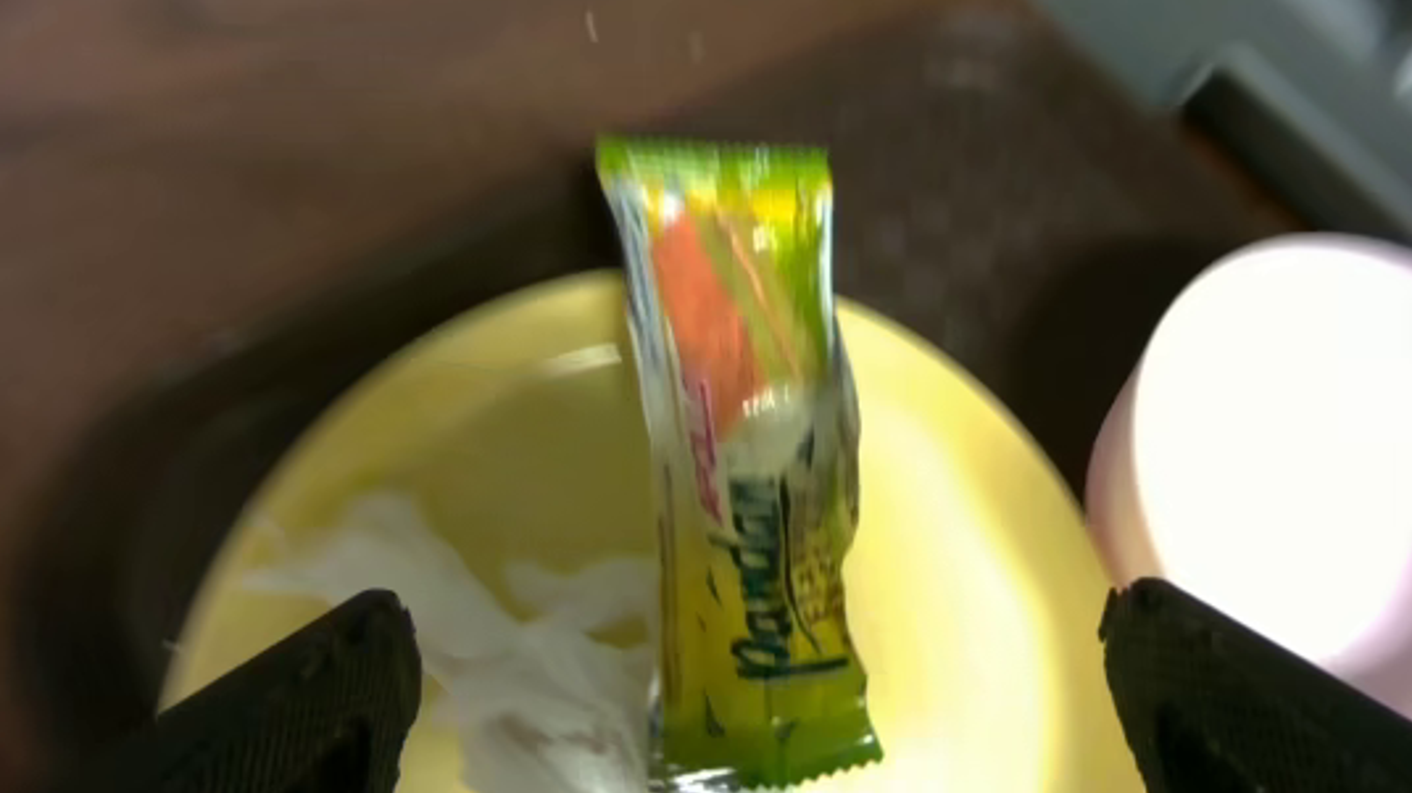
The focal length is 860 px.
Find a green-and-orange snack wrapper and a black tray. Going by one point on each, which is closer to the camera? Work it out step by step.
Green-and-orange snack wrapper: at (723, 206), depth: about 18.8 cm
Black tray: at (1031, 209), depth: about 24.8 cm
Depths: 18.8 < 24.8
Answer: green-and-orange snack wrapper
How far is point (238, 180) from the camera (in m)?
0.22
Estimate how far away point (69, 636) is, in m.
0.17
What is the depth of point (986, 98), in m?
0.26
